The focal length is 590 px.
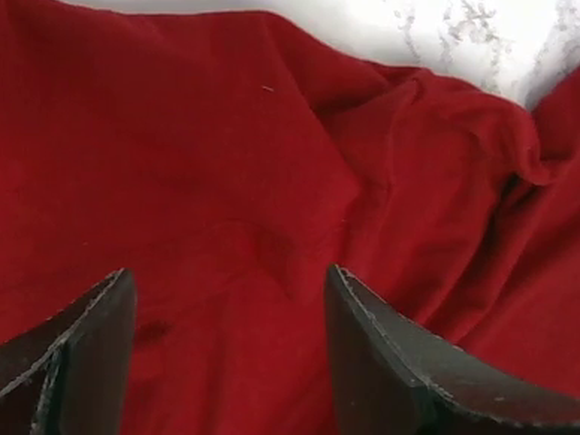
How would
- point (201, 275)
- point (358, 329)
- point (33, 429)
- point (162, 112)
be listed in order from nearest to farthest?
point (33, 429)
point (358, 329)
point (162, 112)
point (201, 275)

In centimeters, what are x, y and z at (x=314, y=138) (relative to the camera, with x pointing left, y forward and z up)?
(-0.9, 22.1, 3.0)

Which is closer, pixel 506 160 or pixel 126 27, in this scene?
pixel 126 27

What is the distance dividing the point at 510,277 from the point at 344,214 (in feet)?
0.361

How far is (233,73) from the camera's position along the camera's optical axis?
19.9 cm

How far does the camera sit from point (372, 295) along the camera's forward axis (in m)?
0.128

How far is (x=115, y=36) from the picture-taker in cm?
18.4

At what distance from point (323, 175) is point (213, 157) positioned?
44 millimetres

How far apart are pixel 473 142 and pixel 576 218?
0.088 meters

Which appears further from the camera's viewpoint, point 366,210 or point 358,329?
point 366,210

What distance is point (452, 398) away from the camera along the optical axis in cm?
7.4

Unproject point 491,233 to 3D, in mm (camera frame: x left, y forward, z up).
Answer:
(-97, 296, -8)

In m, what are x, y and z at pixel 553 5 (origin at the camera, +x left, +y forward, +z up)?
(-0.124, 0.286, 0.100)

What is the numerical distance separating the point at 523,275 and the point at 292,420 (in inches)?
5.40

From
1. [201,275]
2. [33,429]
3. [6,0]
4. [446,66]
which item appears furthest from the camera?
[446,66]

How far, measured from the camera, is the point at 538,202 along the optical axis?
0.287 m

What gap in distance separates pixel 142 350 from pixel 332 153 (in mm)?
109

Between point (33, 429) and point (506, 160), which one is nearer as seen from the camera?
point (33, 429)

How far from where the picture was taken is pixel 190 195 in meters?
0.219

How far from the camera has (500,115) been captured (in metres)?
0.262

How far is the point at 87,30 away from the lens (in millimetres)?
181

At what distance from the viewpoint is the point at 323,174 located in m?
0.227

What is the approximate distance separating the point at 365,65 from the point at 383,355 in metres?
0.163
